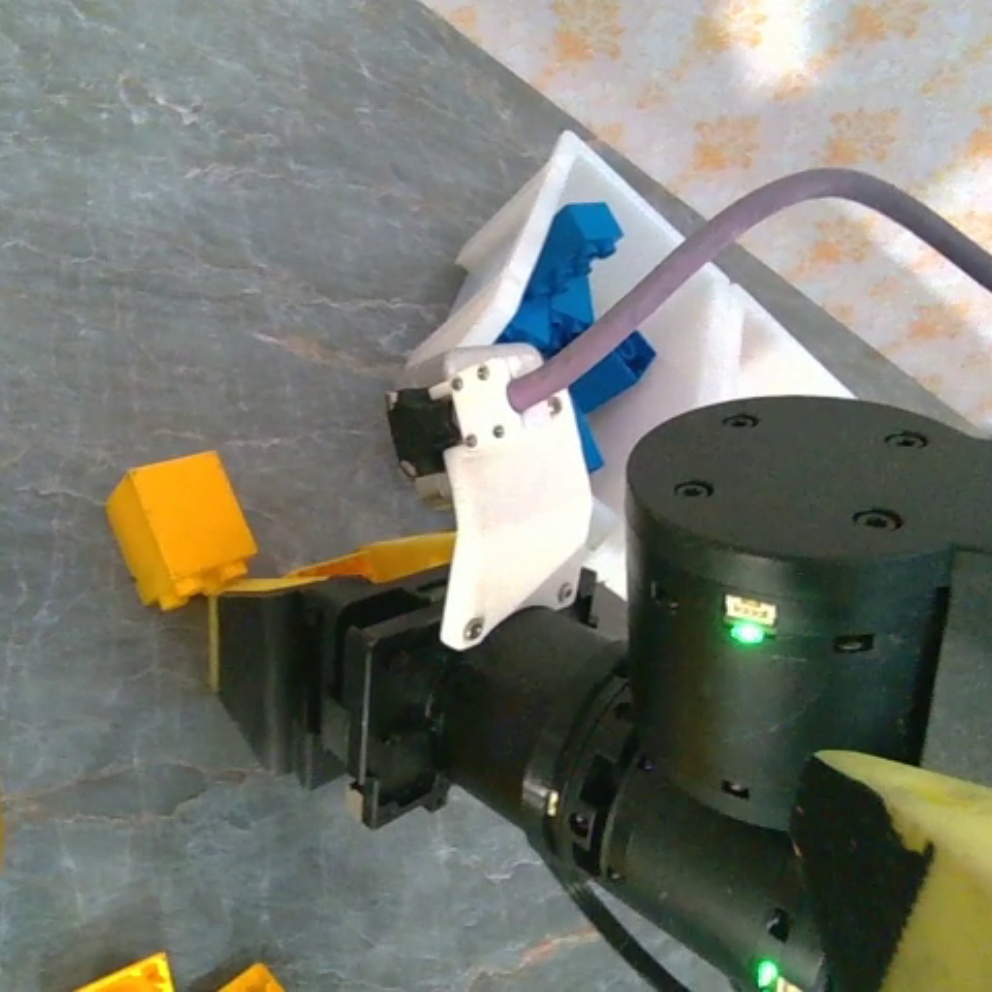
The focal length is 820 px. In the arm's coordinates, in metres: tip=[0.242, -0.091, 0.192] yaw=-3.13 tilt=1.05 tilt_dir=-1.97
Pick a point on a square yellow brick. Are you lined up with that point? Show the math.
Square yellow brick: at (176, 517)
Going straight down, the gripper lands at: (33, 865)
Offset right in the picture ≈ 0.019 m
Offset up in the picture ≈ 0.101 m
Picture right, in the arm's axes = (cos(yaw), sin(yaw)) = (cos(-3.13), sin(-3.13)) = (-1.000, -0.012)
Picture up, in the arm's axes = (-sin(yaw), cos(yaw)) = (0.012, -1.000)
Move = offset right × picture right + offset up × picture up = 0.019 × (-1.000, -0.012) + 0.101 × (0.012, -1.000) = (-0.018, -0.101) m
New position = tip + move = (0.242, -0.091) + (-0.018, -0.101) = (0.224, -0.192) m
Distance to move = √((-0.018)² + (-0.101)²) = 0.103 m
Lined up (within 0.02 m)? 0.103 ≥ 0.02, so no
